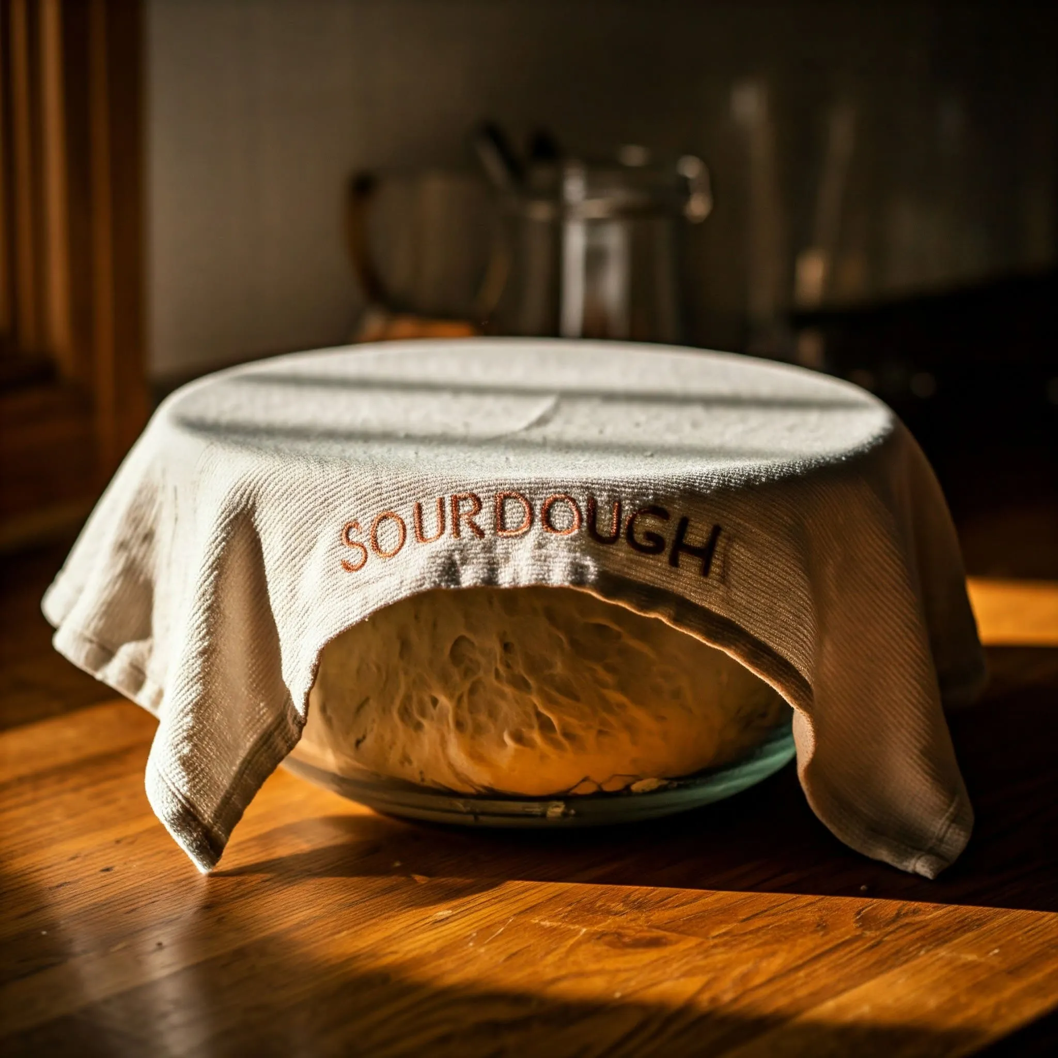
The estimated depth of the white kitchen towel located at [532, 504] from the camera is 85 cm.
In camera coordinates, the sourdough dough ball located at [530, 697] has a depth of 88 cm.
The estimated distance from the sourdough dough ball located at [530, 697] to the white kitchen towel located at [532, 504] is 8 cm.
